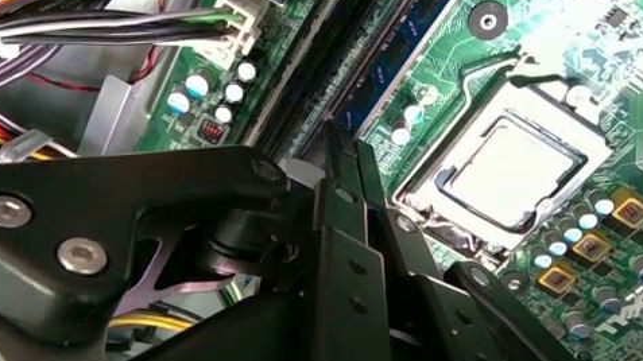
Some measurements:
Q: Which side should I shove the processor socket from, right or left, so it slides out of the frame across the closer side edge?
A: left
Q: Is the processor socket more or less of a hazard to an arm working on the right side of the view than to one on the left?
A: more
